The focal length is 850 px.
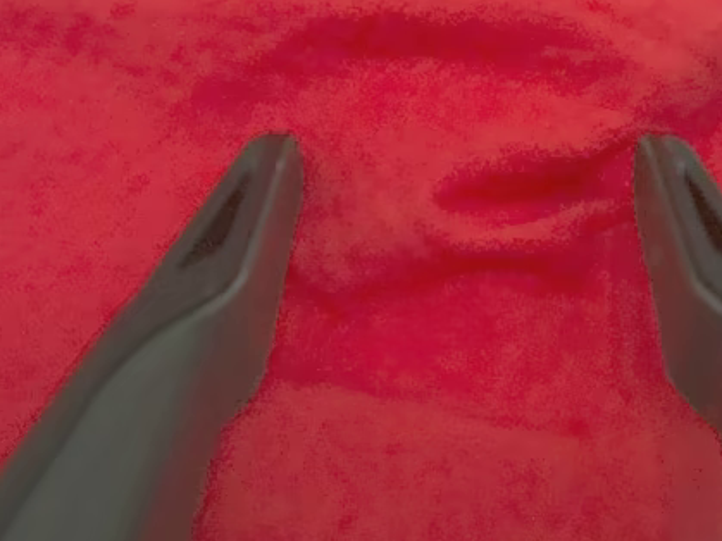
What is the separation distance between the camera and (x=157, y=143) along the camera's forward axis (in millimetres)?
121

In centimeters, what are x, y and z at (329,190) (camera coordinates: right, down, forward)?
(-0.4, -1.1, 11.5)

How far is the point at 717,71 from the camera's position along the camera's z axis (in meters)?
0.113

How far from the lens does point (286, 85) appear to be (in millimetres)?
121

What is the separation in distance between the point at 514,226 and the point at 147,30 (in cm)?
6.0

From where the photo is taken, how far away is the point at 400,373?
11.0 cm

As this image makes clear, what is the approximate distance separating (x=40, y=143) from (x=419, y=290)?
57 millimetres

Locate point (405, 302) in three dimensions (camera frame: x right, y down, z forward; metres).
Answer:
(0.006, 0.004, 0.115)

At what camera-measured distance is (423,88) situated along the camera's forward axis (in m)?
0.117

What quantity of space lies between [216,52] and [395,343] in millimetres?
49

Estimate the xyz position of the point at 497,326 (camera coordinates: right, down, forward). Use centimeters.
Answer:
(1.8, 0.7, 11.1)

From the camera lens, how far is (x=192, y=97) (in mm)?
123

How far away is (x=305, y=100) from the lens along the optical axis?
0.120 m

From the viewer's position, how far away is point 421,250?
0.369 feet

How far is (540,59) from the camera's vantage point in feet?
0.376

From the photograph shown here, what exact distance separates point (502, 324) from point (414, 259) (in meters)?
0.014
